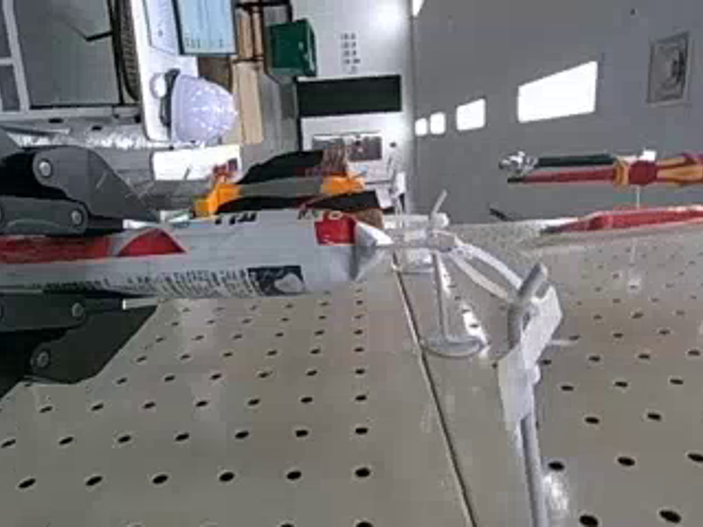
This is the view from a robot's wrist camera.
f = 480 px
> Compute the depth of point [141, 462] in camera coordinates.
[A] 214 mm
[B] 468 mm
A
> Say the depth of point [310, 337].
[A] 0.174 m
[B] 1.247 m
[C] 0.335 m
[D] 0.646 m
C
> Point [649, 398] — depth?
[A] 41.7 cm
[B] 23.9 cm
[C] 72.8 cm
B
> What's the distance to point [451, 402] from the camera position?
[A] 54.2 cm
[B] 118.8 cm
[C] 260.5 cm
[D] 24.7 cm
D
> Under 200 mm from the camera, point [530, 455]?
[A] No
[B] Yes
B
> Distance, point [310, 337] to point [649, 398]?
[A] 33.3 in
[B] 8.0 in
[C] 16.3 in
B
